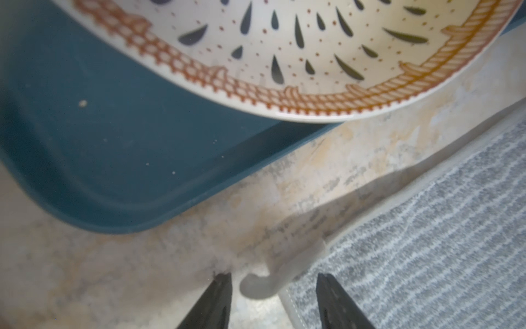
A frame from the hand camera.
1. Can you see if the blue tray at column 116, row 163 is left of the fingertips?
yes
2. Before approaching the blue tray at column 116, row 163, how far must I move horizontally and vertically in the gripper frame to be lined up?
left: 6.7 cm, up: 5.3 cm
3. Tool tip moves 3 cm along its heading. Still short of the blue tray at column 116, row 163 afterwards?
no
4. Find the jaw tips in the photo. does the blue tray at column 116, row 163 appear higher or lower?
higher
